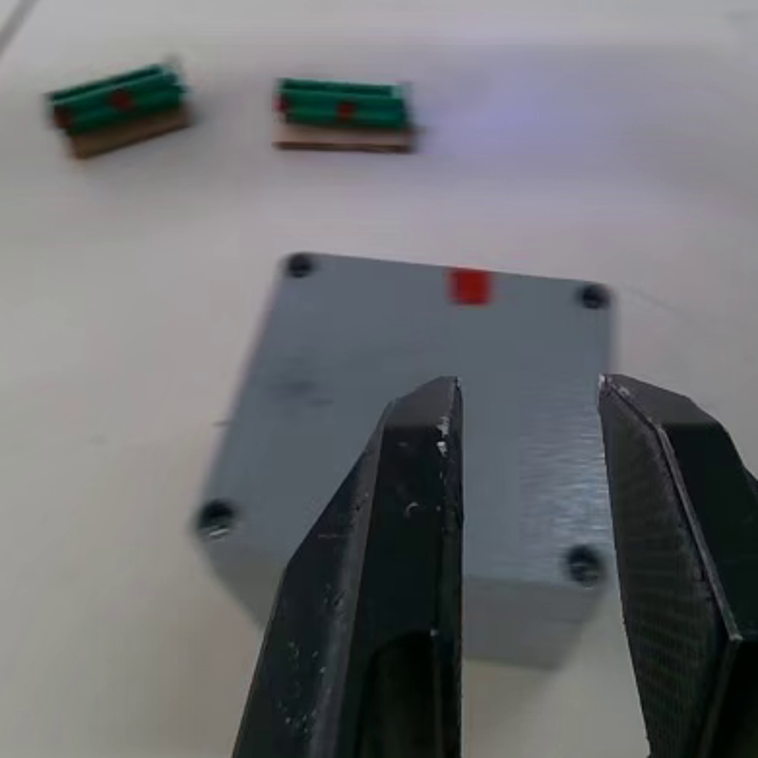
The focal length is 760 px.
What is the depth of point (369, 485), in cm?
7.3
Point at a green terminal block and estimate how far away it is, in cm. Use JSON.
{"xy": [123, 109], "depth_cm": 26.6}
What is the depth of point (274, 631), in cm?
6.2
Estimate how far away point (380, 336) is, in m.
0.161
